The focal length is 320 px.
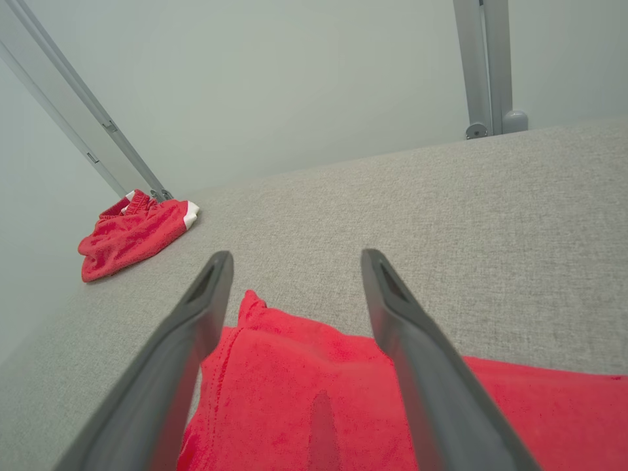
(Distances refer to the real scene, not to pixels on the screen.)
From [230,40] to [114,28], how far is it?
0.960 feet

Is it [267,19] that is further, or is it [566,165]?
[267,19]

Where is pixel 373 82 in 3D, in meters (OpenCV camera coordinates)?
(0.097, -0.254, 0.540)

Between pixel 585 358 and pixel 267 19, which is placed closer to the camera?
pixel 585 358

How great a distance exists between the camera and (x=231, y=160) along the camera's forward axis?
774mm

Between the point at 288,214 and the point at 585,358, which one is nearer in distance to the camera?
the point at 585,358

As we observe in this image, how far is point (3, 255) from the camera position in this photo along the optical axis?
640 mm

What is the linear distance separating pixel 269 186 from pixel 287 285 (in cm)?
20.1

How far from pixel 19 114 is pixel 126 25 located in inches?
13.51

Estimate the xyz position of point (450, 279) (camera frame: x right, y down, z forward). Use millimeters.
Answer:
(90, 29, 221)

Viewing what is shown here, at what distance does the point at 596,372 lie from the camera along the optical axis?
152 mm

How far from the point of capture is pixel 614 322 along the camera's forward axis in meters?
0.17

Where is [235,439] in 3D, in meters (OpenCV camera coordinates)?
(-0.043, 0.112, 0.173)

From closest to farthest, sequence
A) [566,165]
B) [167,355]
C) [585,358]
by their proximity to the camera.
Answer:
[167,355] < [585,358] < [566,165]

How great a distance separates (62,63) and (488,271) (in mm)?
1020

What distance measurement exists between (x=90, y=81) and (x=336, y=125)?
2.166ft

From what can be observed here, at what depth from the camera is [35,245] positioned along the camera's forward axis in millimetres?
691

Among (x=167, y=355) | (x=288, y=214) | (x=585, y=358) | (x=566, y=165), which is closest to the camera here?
(x=167, y=355)

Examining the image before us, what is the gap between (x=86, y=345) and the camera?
327 mm

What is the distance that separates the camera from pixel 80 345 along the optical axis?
1.087ft

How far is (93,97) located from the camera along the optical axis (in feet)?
2.60

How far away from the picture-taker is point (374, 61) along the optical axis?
0.52m
